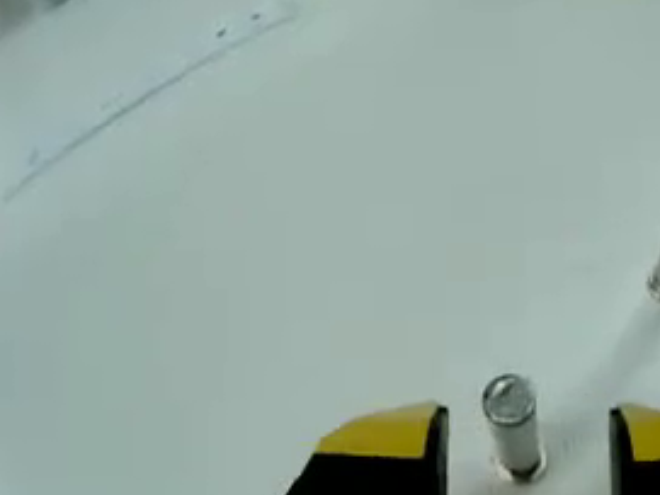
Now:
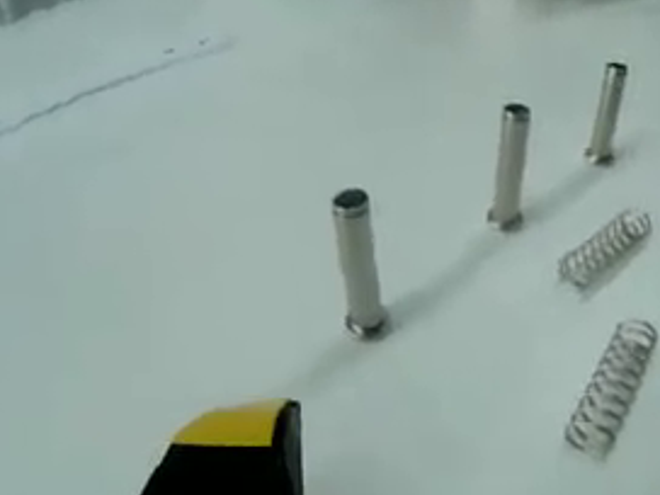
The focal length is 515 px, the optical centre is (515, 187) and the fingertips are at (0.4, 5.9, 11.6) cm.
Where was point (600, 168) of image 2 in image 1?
out of view
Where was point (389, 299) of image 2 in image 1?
[542, 422]
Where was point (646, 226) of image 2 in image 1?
out of view
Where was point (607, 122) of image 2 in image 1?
out of view
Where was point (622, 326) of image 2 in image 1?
out of view
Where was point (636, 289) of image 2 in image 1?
out of view
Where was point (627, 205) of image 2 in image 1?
out of view
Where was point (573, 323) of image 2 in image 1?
out of view
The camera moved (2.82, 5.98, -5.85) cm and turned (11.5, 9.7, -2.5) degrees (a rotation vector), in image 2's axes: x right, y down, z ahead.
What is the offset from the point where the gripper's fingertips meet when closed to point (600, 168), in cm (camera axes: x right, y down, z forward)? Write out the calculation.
Same point in image 1: out of view, so can't triangulate
Estimated depth ≈ 29.0 cm
Right of the camera = (x - centre x) · depth / focal length = (600 - 515) · 29.0 / 515 = 4.8 cm
Down from the camera = (y - centre y) · depth / focal length = (168 - 187) · 29.0 / 515 = -1.1 cm
From the fingertips = (right, down, depth) - fingertips = (4.8, -1.1, 29.0) - (0.4, 5.9, 11.6) = (4.4, -7.0, 17.4) cm
Between the fingers? no
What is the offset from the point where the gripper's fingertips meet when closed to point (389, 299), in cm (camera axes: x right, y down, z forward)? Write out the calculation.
Same point in image 1: (542, 422)
Lens distortion: significant, but it mostly cancels in the depth
Without the rotation = (542, 422) rotated by (-11.5, -9.7, 2.5) degrees = (438, 563)
Disparity in y = 563 - 299 = 264 px
Pixels from centre = 563 - 187 = 376 px
Depth = (focal length · move down - pixels from centre · move ahead) / disparity = (515 · 5.98 - 376 · (-5.85)) / 264 = (3079.7 - (-2199.6)) / 264 = 5279.3 / 264 = 20.0 cm
Right of the camera ≈ -5.1 cm
Down from the camera ≈ 4.5 cm
From the fingertips = (right, down, depth) - fingertips = (-5.1, 4.5, 20.0) - (0.4, 5.9, 11.6) = (-5.5, -1.4, 8.4) cm
Between the fingers? no
